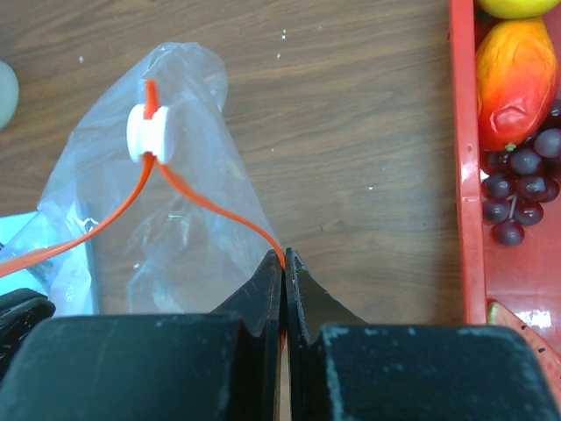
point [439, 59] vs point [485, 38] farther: Point [439, 59].
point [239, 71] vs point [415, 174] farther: Point [239, 71].
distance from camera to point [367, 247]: 32.1 cm.
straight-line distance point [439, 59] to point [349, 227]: 17.2 cm.
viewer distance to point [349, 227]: 32.6 cm.
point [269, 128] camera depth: 35.4 cm.
